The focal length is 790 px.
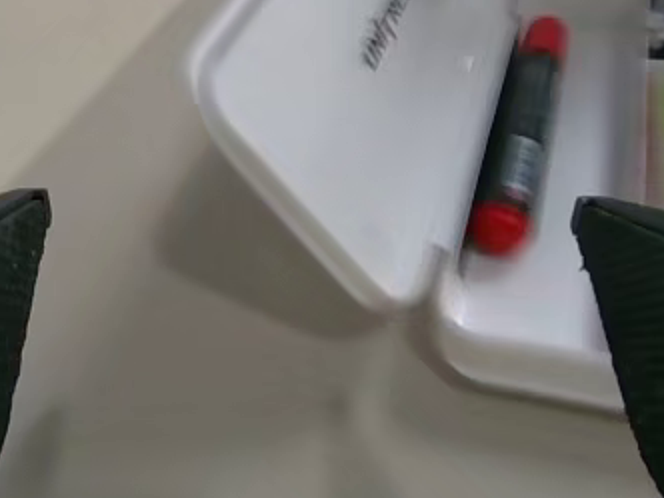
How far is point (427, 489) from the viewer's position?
0.189 meters

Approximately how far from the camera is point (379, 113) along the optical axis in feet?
0.739

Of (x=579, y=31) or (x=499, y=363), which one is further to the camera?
(x=579, y=31)

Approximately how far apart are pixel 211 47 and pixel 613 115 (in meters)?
0.152

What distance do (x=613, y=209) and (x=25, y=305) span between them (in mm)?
71

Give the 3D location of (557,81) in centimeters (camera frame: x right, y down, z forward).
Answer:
(7.8, -5.9, 27.8)

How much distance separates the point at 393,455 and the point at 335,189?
2.60 inches

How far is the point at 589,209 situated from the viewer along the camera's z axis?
0.105 m

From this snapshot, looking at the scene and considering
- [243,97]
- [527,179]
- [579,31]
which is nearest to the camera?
[243,97]

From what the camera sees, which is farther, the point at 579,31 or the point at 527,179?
the point at 579,31

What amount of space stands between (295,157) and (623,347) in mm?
111

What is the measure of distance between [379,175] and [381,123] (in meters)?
0.018

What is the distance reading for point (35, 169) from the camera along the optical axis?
0.324 meters

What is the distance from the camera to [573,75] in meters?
0.290

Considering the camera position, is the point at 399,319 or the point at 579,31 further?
the point at 579,31

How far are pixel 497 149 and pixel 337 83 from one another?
62mm

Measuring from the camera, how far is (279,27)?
0.201 metres

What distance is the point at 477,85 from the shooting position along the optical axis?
273 millimetres

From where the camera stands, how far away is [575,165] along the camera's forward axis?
25.4 centimetres

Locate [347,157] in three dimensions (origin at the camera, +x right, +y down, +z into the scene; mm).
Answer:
(4, -24, 208)

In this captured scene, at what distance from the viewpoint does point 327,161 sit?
0.201 meters

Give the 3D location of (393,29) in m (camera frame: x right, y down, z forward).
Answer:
(0.019, -0.069, 0.243)

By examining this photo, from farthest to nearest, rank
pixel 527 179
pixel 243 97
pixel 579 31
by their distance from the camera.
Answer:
pixel 579 31 → pixel 527 179 → pixel 243 97
